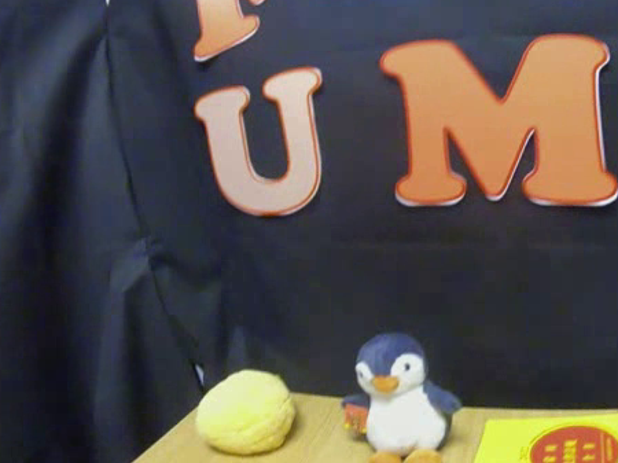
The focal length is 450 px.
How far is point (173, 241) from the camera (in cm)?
103.2
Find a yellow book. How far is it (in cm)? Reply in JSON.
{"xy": [588, 458], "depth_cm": 51.5}
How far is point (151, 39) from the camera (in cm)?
83.7
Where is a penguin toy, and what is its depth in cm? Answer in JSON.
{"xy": [404, 407], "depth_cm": 62.6}
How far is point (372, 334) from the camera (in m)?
0.92
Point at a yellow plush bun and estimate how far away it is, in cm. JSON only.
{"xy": [239, 416], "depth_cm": 66.4}
